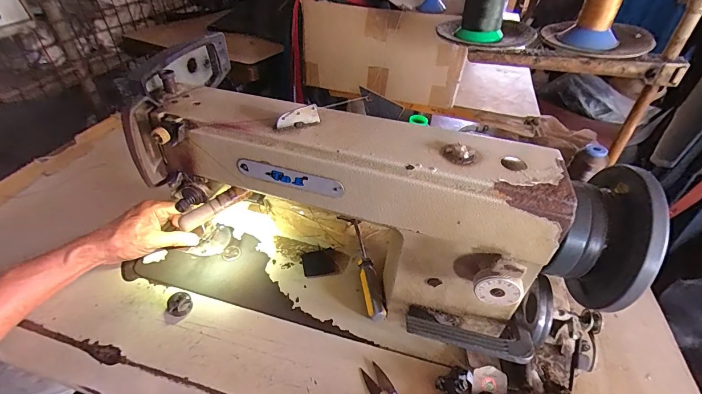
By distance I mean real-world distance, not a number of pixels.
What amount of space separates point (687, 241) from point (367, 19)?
31.73 inches

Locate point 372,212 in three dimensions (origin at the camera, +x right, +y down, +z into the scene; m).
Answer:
(0.020, 0.015, 0.318)

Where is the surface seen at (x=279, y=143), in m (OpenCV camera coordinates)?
(-0.065, -0.049, 0.313)

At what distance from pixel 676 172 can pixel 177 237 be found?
2.664 feet

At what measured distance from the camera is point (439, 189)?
285 millimetres

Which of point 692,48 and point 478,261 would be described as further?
point 692,48

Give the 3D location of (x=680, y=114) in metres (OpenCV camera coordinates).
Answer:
(0.586, -0.148, 0.609)

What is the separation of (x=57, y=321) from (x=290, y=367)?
279mm

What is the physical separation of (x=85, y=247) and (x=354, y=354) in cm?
34.6

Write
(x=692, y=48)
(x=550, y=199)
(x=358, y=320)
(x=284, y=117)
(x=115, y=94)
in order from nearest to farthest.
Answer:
(x=550, y=199), (x=284, y=117), (x=358, y=320), (x=692, y=48), (x=115, y=94)

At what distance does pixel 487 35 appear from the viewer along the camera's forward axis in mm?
454

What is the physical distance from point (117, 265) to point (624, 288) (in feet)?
1.84

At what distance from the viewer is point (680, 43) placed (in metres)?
0.42

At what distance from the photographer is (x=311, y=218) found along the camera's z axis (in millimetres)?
541

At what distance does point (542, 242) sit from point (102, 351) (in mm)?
460

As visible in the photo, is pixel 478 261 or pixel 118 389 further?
pixel 118 389

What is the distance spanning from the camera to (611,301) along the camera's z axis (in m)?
0.28

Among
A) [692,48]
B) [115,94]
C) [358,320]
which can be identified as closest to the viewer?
[358,320]

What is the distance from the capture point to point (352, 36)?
790 millimetres

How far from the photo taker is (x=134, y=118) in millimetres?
333

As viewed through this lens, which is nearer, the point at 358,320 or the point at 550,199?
the point at 550,199

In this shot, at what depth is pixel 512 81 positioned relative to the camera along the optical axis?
1115 millimetres

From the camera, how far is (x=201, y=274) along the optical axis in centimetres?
45.3
